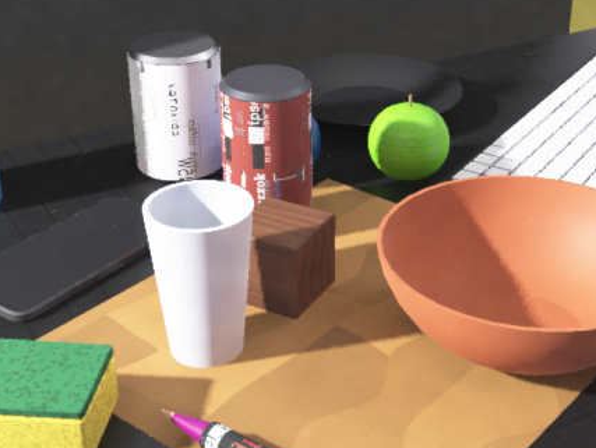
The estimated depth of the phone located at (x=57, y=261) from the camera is 784 millimetres.
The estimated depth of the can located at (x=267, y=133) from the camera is 764 millimetres.
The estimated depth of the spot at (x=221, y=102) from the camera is 777 millimetres.
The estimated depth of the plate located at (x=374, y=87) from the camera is 1079 millimetres.
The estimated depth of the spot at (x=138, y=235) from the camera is 816 millimetres.
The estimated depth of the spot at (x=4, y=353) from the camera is 635 millimetres.
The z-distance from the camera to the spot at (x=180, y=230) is 627 millimetres.
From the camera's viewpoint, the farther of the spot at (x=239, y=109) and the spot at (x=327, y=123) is the spot at (x=327, y=123).
